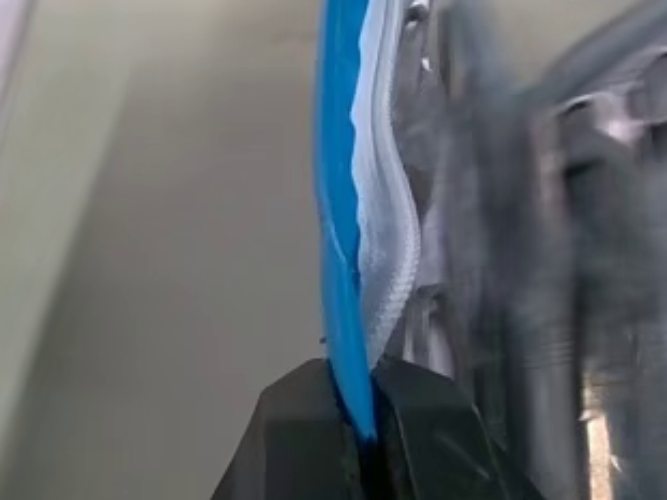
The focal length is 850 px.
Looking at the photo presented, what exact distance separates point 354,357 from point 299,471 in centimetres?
1.4

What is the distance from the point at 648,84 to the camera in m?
0.181

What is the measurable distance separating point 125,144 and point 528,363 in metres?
0.119

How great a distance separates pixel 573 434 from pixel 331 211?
6.7 centimetres

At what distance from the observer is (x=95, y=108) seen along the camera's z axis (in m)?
0.225

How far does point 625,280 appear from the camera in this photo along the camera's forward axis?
0.503 ft

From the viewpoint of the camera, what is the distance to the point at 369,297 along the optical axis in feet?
0.286

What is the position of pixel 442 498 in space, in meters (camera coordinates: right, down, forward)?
(0.008, 0.019, 0.066)

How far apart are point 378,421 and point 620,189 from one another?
0.361ft

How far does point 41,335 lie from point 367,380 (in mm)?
111

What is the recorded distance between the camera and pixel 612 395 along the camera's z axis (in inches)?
5.37

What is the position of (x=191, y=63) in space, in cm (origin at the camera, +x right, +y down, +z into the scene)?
(-4.1, -5.3, 24.2)

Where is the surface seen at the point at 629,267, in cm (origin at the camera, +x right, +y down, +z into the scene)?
(5.3, 0.3, 15.5)

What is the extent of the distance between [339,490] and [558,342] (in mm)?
92

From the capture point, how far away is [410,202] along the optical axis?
10.0 centimetres

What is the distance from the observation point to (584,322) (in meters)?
0.150

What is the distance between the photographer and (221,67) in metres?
0.241

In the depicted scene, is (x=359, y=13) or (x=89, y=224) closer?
(x=359, y=13)

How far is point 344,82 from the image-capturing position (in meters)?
0.105
